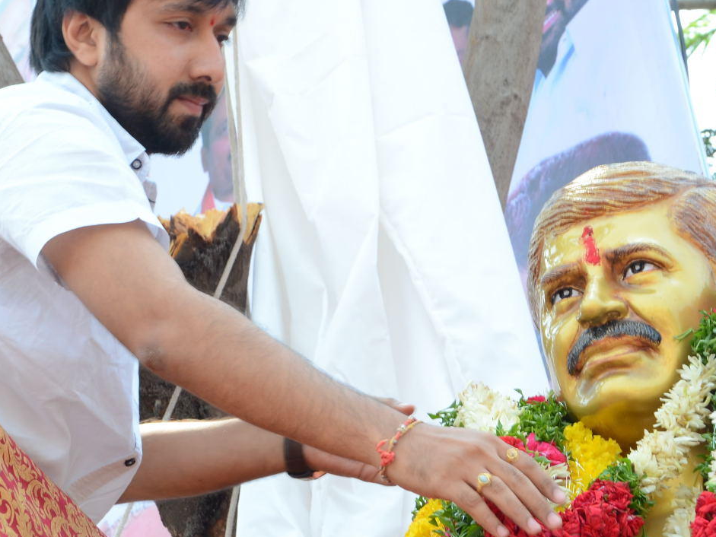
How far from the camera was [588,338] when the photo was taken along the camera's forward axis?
2072 millimetres

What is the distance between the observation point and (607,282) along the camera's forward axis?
208 centimetres

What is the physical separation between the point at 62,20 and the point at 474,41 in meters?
1.65

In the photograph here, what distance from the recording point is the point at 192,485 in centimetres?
231

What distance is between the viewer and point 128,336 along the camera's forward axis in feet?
5.58

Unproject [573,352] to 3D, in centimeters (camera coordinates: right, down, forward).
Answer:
(37, 14, 210)

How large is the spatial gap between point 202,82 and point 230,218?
87cm

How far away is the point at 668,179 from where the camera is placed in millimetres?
2172

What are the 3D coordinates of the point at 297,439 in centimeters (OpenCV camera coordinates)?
(-8, 23, 169)

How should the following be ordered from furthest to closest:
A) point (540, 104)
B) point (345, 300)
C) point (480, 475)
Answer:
point (540, 104) → point (345, 300) → point (480, 475)

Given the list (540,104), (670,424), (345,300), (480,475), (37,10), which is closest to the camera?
(480,475)

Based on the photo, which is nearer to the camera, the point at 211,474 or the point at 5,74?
the point at 211,474

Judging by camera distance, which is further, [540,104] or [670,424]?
[540,104]

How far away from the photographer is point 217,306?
1.73 meters

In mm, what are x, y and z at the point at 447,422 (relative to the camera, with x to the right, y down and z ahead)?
(161, 277, 2224)

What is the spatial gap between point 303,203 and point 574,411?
4.59ft

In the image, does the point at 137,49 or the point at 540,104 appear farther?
the point at 540,104

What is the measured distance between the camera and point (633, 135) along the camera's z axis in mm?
4800

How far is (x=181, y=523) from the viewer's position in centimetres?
319

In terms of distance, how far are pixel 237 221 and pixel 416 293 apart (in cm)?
50

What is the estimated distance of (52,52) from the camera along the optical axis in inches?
91.5

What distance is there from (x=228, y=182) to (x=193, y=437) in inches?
125

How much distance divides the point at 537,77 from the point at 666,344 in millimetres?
3131
